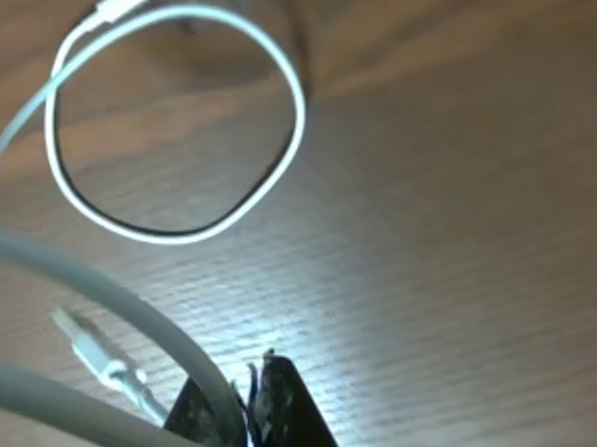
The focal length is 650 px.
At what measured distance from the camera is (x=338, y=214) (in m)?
0.249

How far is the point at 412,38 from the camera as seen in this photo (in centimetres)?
23.1

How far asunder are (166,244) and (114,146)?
0.142 feet

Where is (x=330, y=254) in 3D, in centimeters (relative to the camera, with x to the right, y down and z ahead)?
(1.1, 1.2, 25.3)

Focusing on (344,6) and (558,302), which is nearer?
(344,6)

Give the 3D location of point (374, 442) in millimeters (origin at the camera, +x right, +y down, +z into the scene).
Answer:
(30, 90, 276)

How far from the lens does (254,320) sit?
261mm

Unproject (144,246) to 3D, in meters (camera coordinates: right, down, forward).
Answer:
(-0.061, 0.009, 0.253)

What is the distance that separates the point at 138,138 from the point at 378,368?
0.131m

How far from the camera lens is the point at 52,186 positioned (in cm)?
24.6

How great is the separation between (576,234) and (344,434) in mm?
120

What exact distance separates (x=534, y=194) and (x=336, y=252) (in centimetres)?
7.5

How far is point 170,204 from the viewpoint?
0.813 ft

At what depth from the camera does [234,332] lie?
0.861 feet

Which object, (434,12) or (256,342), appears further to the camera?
(256,342)

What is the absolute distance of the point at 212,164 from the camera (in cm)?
24.3

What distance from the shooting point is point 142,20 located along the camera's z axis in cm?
22.8

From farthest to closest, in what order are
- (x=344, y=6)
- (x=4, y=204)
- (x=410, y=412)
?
(x=410, y=412)
(x=4, y=204)
(x=344, y=6)

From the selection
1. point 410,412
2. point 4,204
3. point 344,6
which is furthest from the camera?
point 410,412

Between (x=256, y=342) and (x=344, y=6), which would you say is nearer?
(x=344, y=6)

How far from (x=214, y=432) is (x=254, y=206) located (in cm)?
17.7

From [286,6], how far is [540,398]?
18.1cm

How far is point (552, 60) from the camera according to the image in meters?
0.233
